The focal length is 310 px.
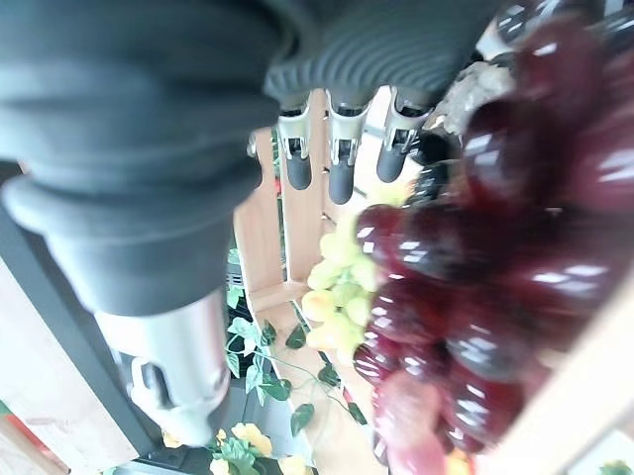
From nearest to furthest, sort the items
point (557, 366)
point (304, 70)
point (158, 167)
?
point (158, 167), point (304, 70), point (557, 366)

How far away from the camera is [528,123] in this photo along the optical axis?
86 mm

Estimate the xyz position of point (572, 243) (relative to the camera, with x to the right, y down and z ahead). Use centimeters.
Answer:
(7.4, -0.2, 8.6)

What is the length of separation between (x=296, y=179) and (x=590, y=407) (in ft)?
0.528

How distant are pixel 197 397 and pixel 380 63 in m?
0.099

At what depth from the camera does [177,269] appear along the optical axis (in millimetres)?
64

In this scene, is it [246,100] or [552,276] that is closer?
[246,100]

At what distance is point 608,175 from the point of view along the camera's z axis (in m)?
0.074

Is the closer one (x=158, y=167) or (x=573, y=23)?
(x=158, y=167)

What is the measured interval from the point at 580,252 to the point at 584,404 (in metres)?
0.056

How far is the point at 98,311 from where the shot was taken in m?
0.069

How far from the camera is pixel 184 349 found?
0.253 feet

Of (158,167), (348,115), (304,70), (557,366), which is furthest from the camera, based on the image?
(348,115)

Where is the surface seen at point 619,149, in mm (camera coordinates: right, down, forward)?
(73, -24, 71)

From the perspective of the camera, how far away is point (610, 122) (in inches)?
2.91

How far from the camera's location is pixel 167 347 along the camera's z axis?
0.247 ft

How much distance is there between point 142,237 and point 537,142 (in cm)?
10.1

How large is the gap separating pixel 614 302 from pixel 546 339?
2.1 centimetres

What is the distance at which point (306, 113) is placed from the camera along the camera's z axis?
140mm

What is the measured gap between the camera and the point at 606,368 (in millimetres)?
93

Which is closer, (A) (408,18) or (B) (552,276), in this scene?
(A) (408,18)

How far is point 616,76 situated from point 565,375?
8.8 cm

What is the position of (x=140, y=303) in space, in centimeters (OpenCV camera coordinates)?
(-3.4, 1.1, 6.6)
